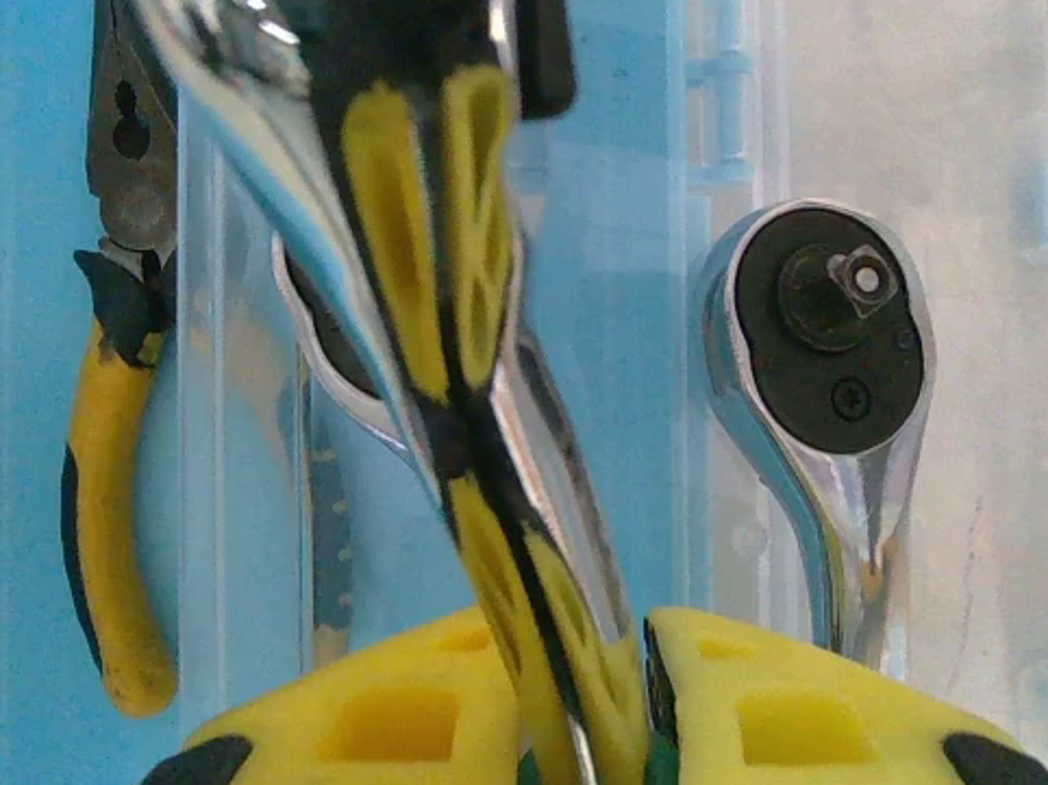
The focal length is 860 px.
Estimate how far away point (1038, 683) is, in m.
0.186
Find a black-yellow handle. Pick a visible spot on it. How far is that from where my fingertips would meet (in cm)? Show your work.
Where the fingertips would meet: at (595, 645), depth ≈ 9.3 cm
Black-yellow handle: at (125, 640), depth ≈ 17.3 cm
Forward = object depth - fingertip depth = 17.3 - 9.3 = 8.0 cm
Right of the fingertips ≈ -9.5 cm
Down from the fingertips ≈ 3.0 cm
Total distance = sqrt(forward^2 + right^2 + down^2) = sqrt(8.0^2 + (-9.5)^2 + 3.0^2) = 12.8 cm
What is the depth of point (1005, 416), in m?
0.187
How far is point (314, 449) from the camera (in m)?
0.183
